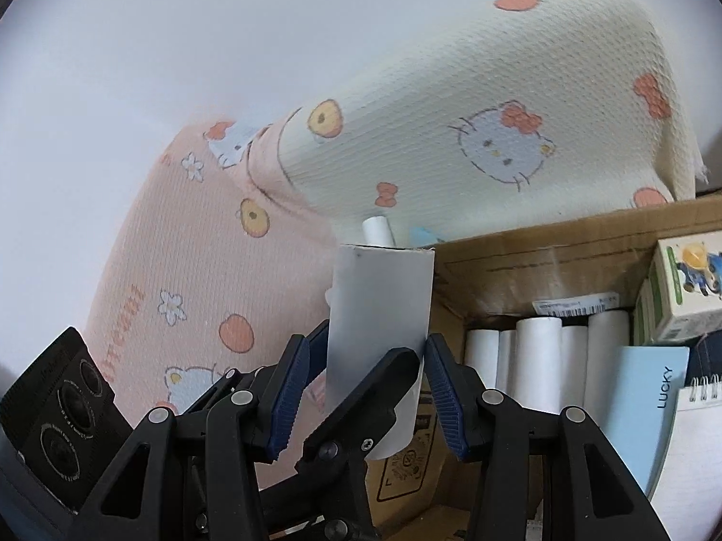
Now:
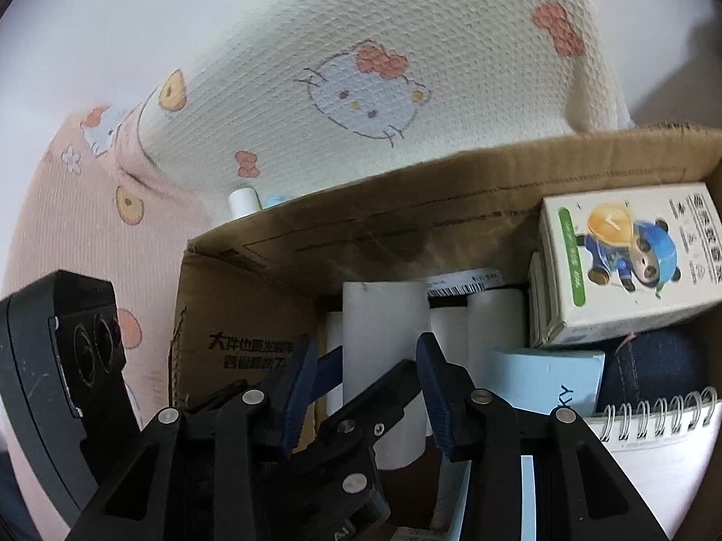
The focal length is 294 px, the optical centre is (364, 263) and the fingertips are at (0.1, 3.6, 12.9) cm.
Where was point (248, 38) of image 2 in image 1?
[412, 83]
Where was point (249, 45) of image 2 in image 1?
[412, 90]
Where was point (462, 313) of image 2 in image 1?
[584, 331]
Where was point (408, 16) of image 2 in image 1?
[546, 83]
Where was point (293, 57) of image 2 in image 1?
[451, 107]
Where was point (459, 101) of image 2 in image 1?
[575, 155]
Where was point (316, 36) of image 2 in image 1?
[474, 91]
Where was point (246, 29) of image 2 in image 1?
[410, 76]
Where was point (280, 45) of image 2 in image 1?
[441, 95]
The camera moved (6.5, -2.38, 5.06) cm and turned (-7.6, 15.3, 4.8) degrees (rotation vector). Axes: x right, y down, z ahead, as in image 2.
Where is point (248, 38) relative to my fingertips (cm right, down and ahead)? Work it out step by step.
Same point in image 1: (412, 83)
Lens distortion: too large to triangulate
Depth ≈ 18.5 cm
Right of the camera ≈ -10.1 cm
Down from the camera ≈ -19.8 cm
From the fingertips = (right, down, depth) − fingertips = (-10.1, -19.8, 18.5) − (0.1, 3.6, 12.9) = (-10.2, -23.4, 5.6) cm
Between the fingers? no
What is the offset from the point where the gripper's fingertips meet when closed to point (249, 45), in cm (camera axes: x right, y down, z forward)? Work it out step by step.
Same point in image 1: (412, 90)
Lens distortion: too large to triangulate
Depth ≈ 19.1 cm
Right of the camera ≈ -10.1 cm
Down from the camera ≈ -19.3 cm
From the fingertips = (right, down, depth) − fingertips = (-10.1, -19.3, 19.1) − (0.1, 3.6, 12.9) = (-10.2, -22.9, 6.2) cm
Between the fingers? no
